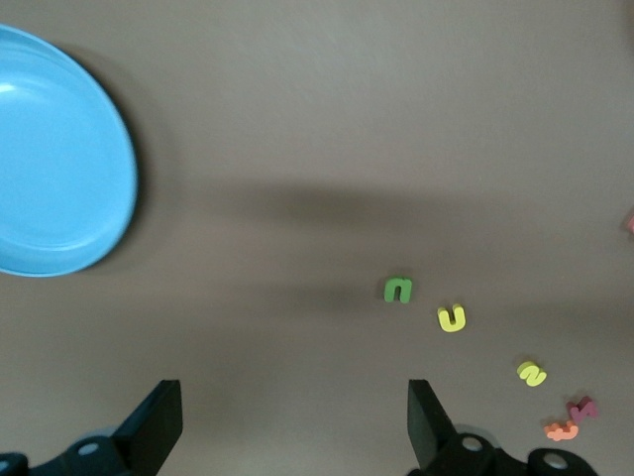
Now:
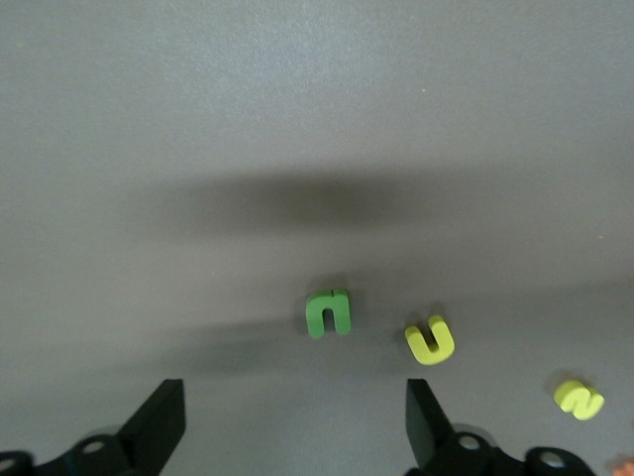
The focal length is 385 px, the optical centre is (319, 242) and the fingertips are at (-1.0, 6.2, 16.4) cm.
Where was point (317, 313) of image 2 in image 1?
[392, 288]
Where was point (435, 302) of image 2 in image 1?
[459, 295]
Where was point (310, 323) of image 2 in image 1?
[386, 293]
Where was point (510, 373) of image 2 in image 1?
[494, 348]
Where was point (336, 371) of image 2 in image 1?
[393, 324]
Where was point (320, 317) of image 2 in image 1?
[393, 290]
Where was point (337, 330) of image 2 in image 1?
[401, 300]
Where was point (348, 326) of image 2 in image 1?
[407, 298]
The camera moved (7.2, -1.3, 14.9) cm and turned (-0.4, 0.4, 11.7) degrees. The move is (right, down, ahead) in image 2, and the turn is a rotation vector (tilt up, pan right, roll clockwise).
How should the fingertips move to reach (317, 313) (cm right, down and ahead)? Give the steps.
In image 1: (392, 288)
Lens distortion: small
Without the rotation = (392, 288) rotated by (0.4, -0.4, -11.7) degrees = (397, 270)
Parallax in x = 397 - 317 = 80 px
Pixels from centre = 397 - 319 = 78 px
Depth = (focal length * move right - pixels from centre * move ahead) / parallax = (385 * 7.2 - 78 * 14.9) / 80 = (2772 - 1162.2) / 80 = 1609.8 / 80 = 20.1 cm
Right of the camera = (x - centre x) * depth / focal length = (317 - 319) * 20.1 / 385 = -0.1 cm
Down from the camera = (y - centre y) * depth / focal length = (313 - 242) * 20.1 / 385 = 3.7 cm
Offset = (right, down, depth) - fingertips = (-0.1, 3.7, 20.1) - (-1.0, 6.2, 16.4) = (0.9, -2.5, 3.7) cm
Would the fingertips close on that exact spot? no
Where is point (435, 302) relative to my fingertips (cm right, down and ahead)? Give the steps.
In image 1: (459, 295)
Lens distortion: small
Without the rotation = (459, 295) rotated by (0.4, -0.4, -11.7) degrees = (463, 263)
Parallax in y = 263 - 302 = -39 px
Pixels from centre = 263 - 242 = 21 px
Depth = (focal length * move down - pixels from centre * move ahead) / parallax = (385 * (-1.3) - 21 * 14.9) / (-39) = (-500.5 - 312.9) / (-39) = -813.4 / (-39) = 20.9 cm
Right of the camera = (x - centre x) * depth / focal length = (435 - 319) * 20.9 / 385 = 6.3 cm
Down from the camera = (y - centre y) * depth / focal length = (302 - 242) * 20.9 / 385 = 3.3 cm
Offset = (right, down, depth) - fingertips = (6.3, 3.3, 20.9) - (-1.0, 6.2, 16.4) = (7.3, -2.9, 4.5) cm
Would the fingertips close on that exact spot? no
